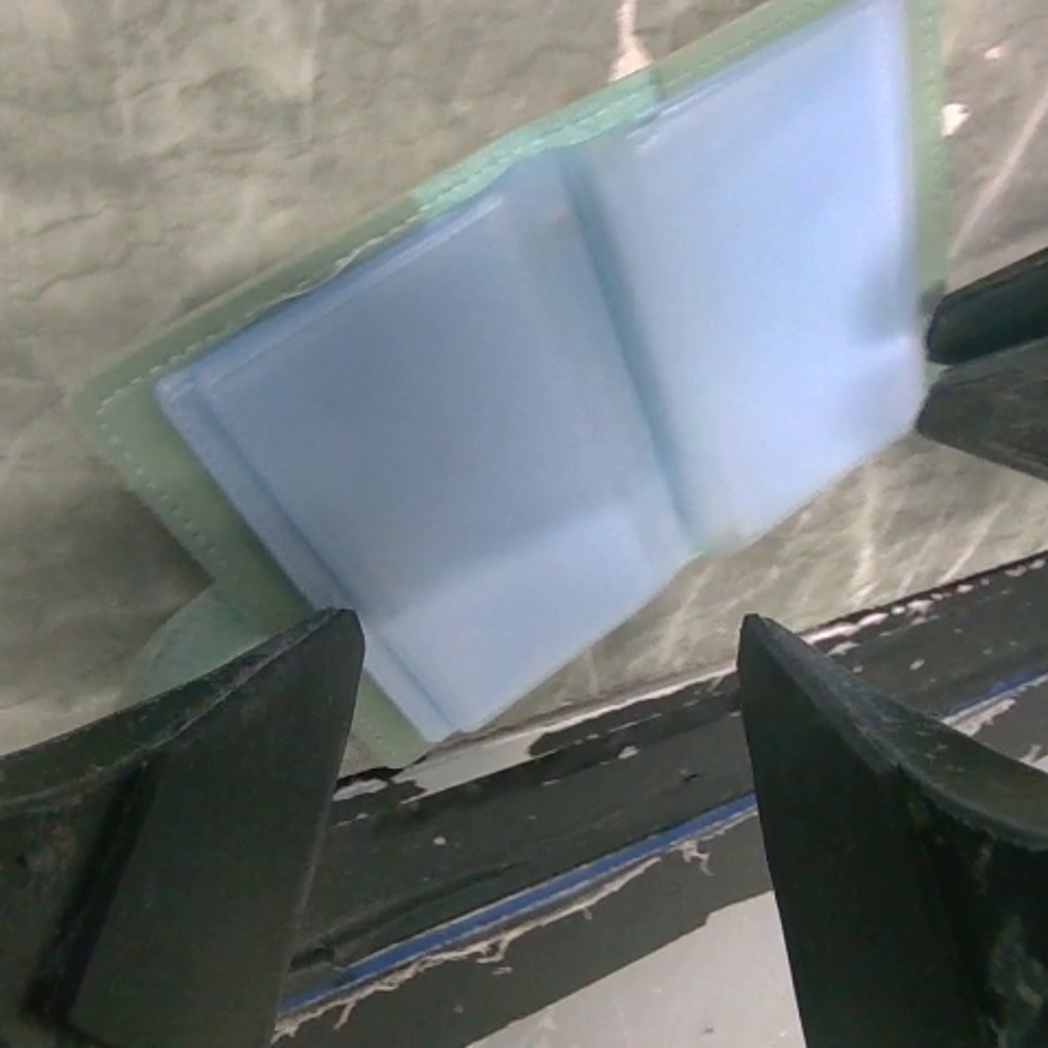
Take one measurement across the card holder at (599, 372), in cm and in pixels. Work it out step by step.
Actual span: about 13.7 cm
Edges: (286, 572), (912, 193)
Span in the image = sqrt((912 - 286)^2 + (572 - 193)^2) = 732 px
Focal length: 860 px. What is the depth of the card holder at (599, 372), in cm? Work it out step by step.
Depth = focal length * actual span / span in the image = 860 * 13.7 / 732 = 16.1 cm
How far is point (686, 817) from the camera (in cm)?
25.9
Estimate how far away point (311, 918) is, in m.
0.105
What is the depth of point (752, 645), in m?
0.130
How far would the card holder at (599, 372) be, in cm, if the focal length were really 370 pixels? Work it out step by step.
Depth = focal length * actual span / span in the image = 370 * 13.7 / 732 = 6.9 cm
